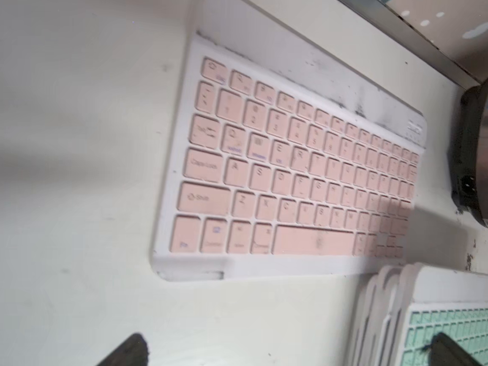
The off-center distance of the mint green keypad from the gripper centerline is 19.8 centimetres to the right.
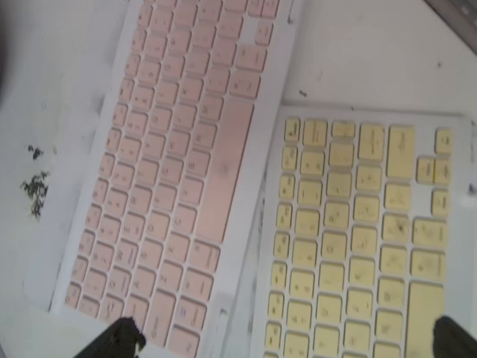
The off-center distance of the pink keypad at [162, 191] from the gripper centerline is 8.4 centimetres to the left.
